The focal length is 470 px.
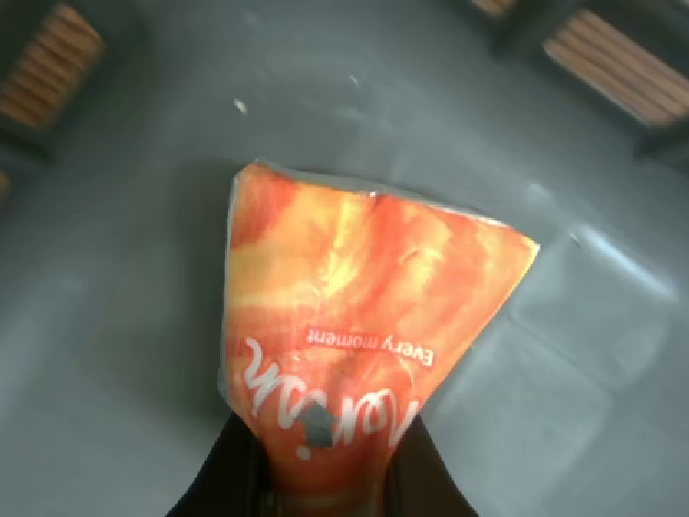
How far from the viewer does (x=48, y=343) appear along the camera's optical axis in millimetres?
112

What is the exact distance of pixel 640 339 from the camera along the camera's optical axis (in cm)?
11.6

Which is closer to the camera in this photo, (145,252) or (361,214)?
(361,214)

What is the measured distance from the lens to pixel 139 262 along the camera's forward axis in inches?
4.44

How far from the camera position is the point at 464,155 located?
114mm

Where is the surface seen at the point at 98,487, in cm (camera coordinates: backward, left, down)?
(-11.4, 6.3, 5.9)

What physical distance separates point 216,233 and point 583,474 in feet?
0.353

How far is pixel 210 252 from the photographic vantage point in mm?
113

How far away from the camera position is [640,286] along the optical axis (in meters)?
0.115

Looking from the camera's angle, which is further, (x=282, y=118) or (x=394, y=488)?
(x=282, y=118)

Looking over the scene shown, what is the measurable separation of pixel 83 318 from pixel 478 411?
0.100 m

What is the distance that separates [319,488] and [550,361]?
0.225 ft

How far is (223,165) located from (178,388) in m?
0.057

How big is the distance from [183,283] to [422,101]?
73 mm

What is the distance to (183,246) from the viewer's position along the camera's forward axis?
0.371 ft

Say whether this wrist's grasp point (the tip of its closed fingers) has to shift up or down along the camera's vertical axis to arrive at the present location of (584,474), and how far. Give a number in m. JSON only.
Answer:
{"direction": "down", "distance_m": 0.019}

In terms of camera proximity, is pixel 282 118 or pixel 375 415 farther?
pixel 282 118

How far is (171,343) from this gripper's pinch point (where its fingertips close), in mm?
43

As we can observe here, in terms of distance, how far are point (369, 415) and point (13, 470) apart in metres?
0.102

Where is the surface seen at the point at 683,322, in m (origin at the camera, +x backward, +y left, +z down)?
(-0.116, -0.081, 0.015)

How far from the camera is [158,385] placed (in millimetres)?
114

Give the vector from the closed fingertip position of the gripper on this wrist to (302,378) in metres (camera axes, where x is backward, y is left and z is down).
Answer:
(0.021, -0.001, -0.015)

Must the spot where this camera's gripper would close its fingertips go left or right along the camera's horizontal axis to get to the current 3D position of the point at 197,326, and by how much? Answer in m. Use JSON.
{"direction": "left", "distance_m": 0.029}

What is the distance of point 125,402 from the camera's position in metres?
0.114

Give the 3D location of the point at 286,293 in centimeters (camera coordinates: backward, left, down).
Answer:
(-7.7, 1.0, 0.6)
